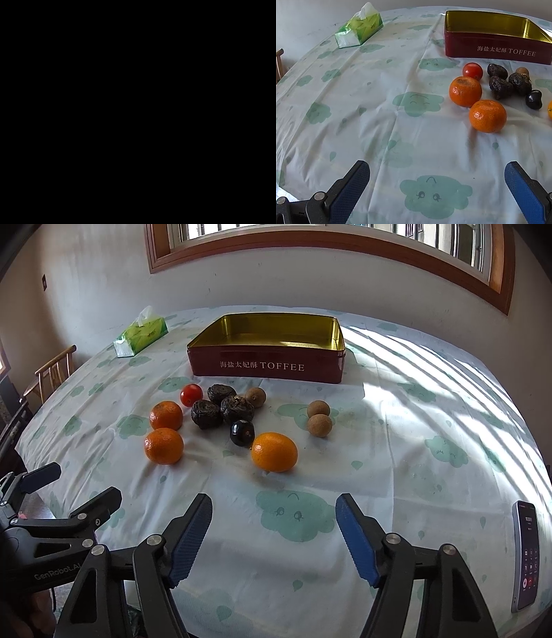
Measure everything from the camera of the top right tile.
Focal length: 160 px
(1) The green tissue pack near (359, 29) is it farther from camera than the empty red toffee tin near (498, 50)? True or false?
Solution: True
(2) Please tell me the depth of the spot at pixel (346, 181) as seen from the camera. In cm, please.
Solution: 8.1 cm
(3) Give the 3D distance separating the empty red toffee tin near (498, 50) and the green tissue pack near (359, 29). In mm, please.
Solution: 350 mm
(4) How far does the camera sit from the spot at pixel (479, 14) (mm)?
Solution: 344 mm
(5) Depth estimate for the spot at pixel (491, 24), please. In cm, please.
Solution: 35.6 cm
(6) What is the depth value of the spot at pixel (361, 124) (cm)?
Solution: 21.2 cm
